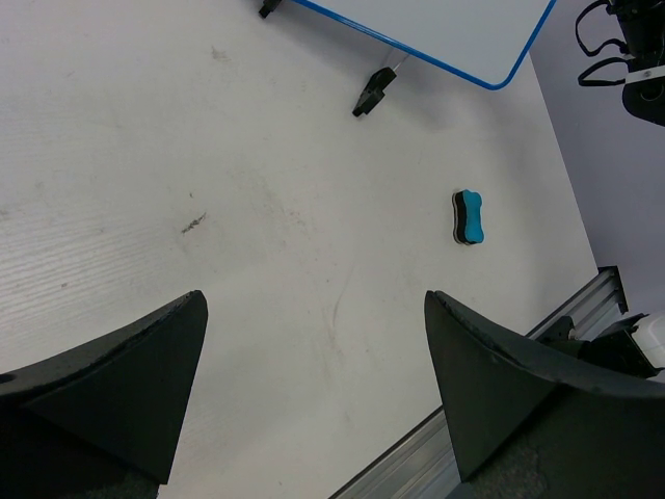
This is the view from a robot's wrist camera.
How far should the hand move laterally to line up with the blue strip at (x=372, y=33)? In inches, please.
right: 1.7

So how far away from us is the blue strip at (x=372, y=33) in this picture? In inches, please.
16.6

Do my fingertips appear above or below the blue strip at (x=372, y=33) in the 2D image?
below

